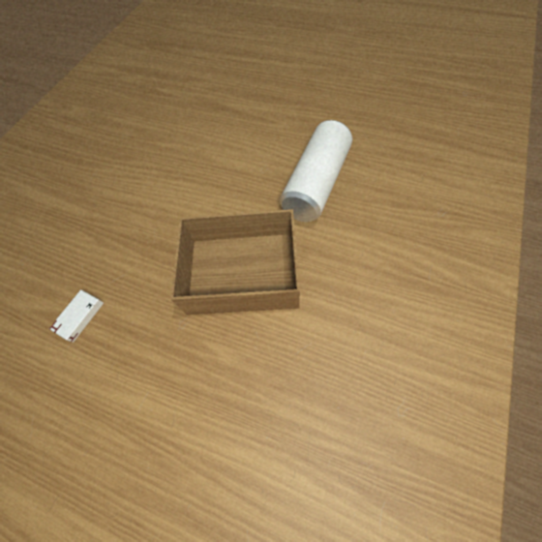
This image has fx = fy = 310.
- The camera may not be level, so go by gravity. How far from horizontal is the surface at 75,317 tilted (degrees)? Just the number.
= 1
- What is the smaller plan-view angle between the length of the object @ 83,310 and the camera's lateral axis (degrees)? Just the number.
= 62
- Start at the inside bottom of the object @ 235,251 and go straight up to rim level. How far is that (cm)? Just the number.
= 4.7
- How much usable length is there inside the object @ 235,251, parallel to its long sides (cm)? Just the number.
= 12.4
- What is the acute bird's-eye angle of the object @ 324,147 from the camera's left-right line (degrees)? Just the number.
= 66
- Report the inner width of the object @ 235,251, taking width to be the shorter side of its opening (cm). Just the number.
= 9.5
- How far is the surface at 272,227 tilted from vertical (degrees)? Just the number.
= 0
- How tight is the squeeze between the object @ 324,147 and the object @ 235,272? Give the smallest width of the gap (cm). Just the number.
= 1.8
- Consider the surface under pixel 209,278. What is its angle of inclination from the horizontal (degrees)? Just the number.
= 0
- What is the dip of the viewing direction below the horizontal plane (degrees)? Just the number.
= 64
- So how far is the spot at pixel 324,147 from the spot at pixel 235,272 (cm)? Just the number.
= 18.9
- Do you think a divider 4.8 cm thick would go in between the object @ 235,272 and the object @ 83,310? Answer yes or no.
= Yes
